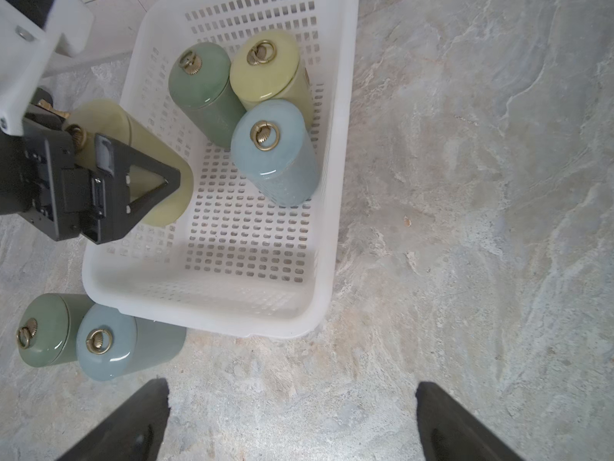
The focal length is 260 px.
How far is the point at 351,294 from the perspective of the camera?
0.297 meters

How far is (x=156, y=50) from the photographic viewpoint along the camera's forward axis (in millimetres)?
335

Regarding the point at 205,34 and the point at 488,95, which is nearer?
the point at 488,95

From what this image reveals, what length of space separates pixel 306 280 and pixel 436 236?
0.496 feet

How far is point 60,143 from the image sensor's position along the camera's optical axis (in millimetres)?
157

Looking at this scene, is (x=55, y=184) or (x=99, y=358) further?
(x=99, y=358)

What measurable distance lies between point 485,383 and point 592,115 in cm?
27.3

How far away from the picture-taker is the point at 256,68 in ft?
0.896

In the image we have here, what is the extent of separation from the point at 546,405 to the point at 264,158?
0.331 meters

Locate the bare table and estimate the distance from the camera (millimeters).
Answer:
[491,239], 280 millimeters

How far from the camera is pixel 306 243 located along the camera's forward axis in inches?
12.62

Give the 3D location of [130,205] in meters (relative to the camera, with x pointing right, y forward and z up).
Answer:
(-0.147, 0.206, 0.019)

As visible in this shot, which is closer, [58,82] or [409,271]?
[409,271]

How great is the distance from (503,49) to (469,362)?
32.8 cm

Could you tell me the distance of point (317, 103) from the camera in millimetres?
361

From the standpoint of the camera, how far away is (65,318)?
0.280 metres

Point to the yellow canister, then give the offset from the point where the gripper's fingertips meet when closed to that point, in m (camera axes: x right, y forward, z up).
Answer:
(113, 120), offset (-0.142, 0.099, 0.133)

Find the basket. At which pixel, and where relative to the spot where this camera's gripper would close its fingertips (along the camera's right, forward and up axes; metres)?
(339, 167), offset (0.032, 0.129, 0.103)

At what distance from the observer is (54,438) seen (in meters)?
0.341

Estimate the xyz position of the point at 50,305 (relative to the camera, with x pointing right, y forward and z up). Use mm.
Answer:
(-306, 285, -83)
